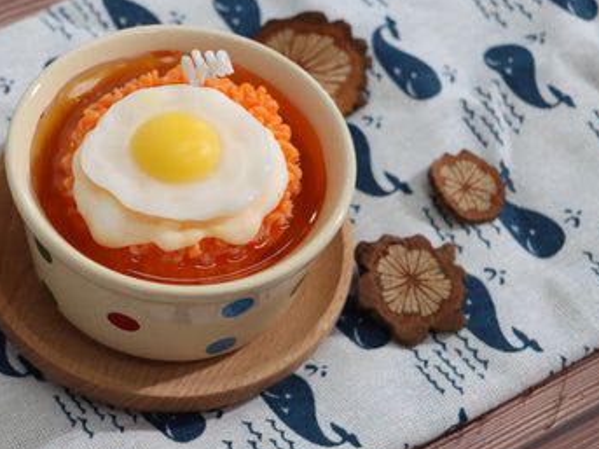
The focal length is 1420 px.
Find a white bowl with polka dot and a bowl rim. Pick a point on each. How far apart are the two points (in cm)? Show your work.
White bowl with polka dot: at (152, 301), depth ≈ 38.2 cm
Bowl rim: at (161, 287), depth ≈ 37.7 cm
Offset in the image plane ≈ 0.5 cm
Depth offset = 38.2 - 37.7 = 0.5 cm
Straight-line distance = √(offset in the image plane² + depth offset²) = √(0.5² + 0.5²) = 0.7 cm
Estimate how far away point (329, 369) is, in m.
0.436
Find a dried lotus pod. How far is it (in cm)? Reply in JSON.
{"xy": [411, 287], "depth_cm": 44.4}
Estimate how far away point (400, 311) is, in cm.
43.9
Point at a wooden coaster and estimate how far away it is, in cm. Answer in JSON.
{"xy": [133, 371], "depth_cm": 41.7}
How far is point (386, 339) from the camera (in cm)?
44.2
